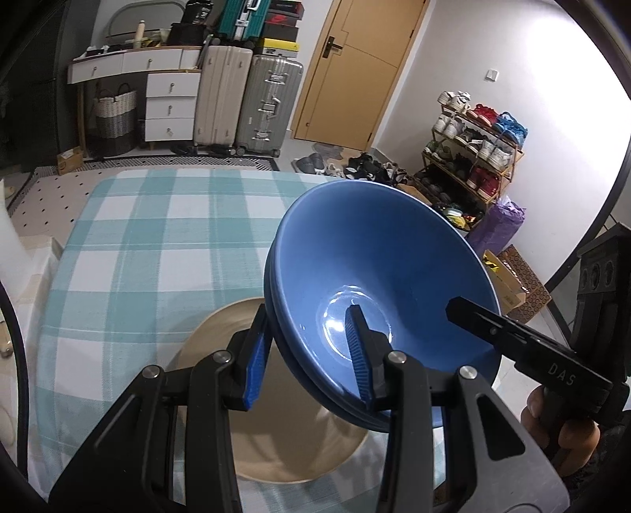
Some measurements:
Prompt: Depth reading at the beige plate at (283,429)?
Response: approx. 0.24 m

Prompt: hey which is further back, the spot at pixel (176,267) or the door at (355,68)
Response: the door at (355,68)

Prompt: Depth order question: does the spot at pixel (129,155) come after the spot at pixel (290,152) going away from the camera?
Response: no

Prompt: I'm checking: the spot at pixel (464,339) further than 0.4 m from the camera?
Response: no

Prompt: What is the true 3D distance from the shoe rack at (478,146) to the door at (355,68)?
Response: approx. 1.64 m

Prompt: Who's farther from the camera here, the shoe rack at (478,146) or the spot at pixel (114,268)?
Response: the shoe rack at (478,146)

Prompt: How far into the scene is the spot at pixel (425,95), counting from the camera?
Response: approx. 2.21 m

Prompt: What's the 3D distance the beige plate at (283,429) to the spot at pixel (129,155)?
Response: approx. 2.17 m

